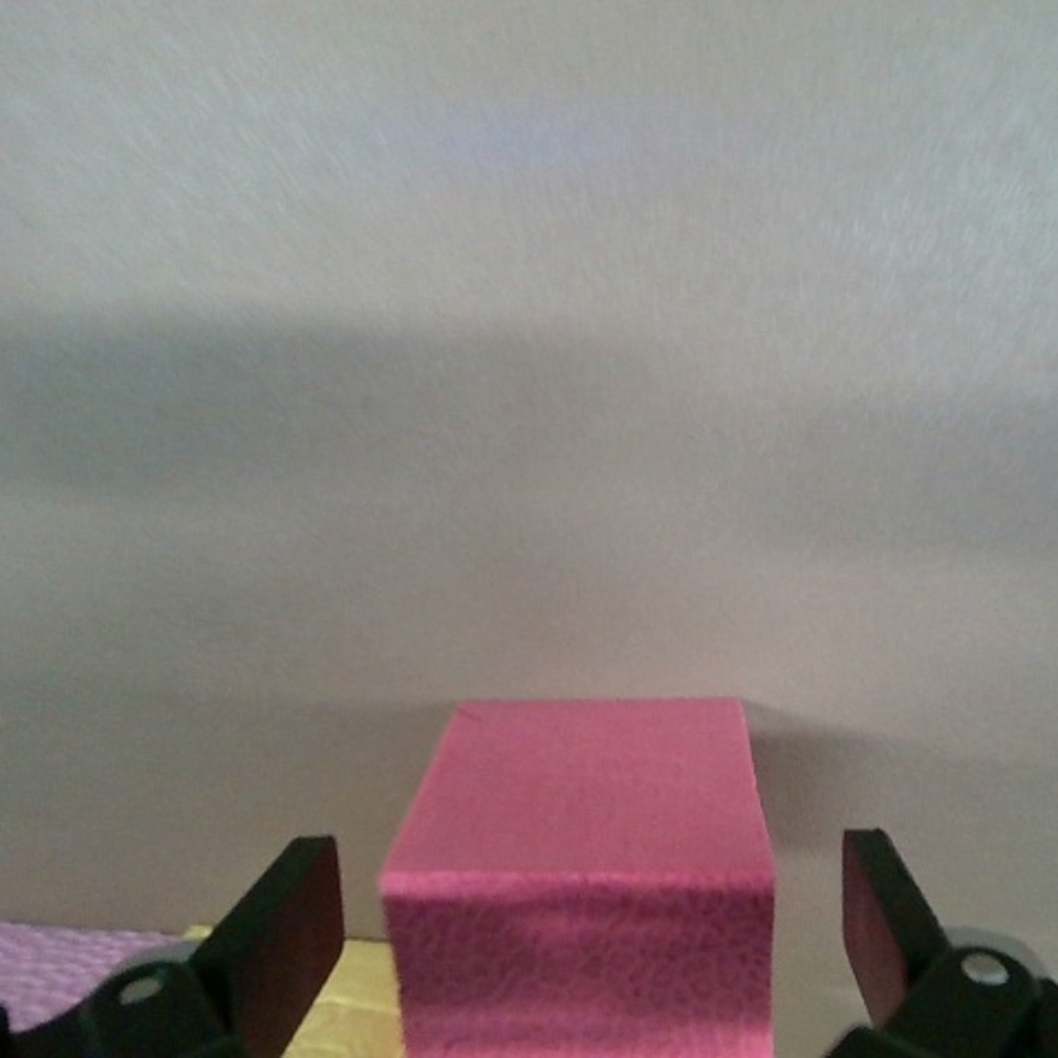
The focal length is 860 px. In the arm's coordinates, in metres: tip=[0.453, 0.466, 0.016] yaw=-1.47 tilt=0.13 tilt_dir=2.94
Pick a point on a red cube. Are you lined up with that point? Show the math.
Red cube: pixel (580, 904)
Where the gripper would land: (595, 843)
Offset right in the picture ≈ 0.002 m
Offset up in the picture ≈ 0.018 m, ignoring height (the point only appears below the landing spot because of the viewpoint)
Picture right, in the arm's axes = (cos(yaw), sin(yaw)) = (cos(-1.47), sin(-1.47)) = (0.101, -0.995)
Picture up, in the arm's axes = (-sin(yaw), cos(yaw)) = (0.995, 0.101)
Move = offset right × picture right + offset up × picture up = 0.002 × (0.101, -0.995) + 0.018 × (0.995, 0.101) = (0.018, 0.000) m
New position = tip + move = (0.453, 0.466) + (0.018, 0.000) = (0.471, 0.466) m
Length of the move = √(0.018² + 0.000²) = 0.018 m
Lined up (within 0.02 m)? 0.018 < 0.02, so yes
